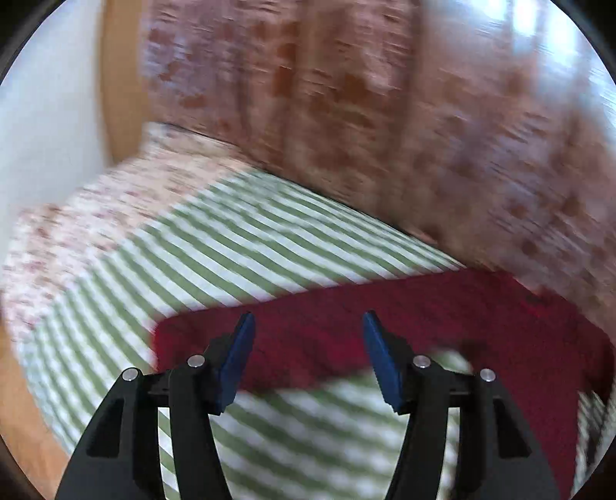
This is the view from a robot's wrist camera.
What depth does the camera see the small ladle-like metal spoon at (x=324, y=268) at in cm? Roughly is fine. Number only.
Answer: small ladle-like metal spoon not found
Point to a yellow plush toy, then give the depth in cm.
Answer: can't see any yellow plush toy
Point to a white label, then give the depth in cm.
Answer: not found
